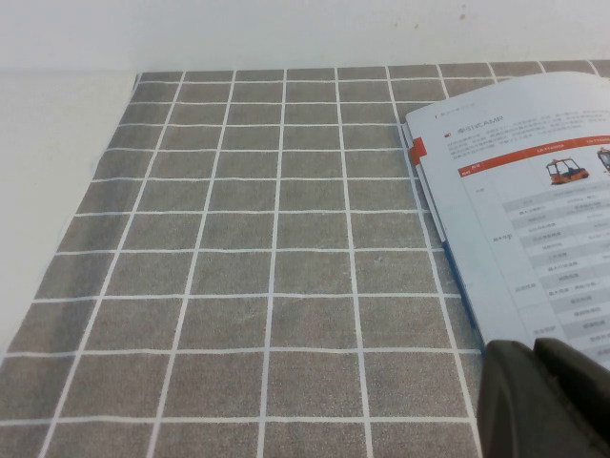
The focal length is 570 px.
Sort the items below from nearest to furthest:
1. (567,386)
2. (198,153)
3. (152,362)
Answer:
(567,386), (152,362), (198,153)

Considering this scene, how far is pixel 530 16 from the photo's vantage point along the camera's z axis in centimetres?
58.1

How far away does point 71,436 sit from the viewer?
27.5 cm

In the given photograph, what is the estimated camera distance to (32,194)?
0.430 metres

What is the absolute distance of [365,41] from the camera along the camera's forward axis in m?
0.593

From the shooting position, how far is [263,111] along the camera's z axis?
53.5 cm

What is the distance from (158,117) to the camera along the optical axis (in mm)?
524

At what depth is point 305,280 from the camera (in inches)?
13.94

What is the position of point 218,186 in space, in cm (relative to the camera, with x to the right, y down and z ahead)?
(-6.3, -3.8, 43.6)

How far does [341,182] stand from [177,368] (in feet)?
0.658

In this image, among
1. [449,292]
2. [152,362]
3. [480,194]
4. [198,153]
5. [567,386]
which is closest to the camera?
[567,386]

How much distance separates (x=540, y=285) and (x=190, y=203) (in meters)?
0.241

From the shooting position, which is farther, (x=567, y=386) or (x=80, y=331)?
(x=80, y=331)

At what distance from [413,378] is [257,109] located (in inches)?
12.75

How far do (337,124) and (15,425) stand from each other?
1.137 feet

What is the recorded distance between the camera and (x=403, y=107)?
1.758 ft

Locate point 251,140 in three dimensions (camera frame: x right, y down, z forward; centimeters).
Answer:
(-4.4, -8.3, 49.2)

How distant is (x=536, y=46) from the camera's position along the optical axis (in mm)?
603

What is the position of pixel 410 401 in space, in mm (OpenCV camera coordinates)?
(54, 81, 287)

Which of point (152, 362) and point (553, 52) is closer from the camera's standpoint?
point (152, 362)

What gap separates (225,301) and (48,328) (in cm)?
10.0

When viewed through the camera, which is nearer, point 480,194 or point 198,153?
point 480,194

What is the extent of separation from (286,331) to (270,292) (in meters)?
0.033
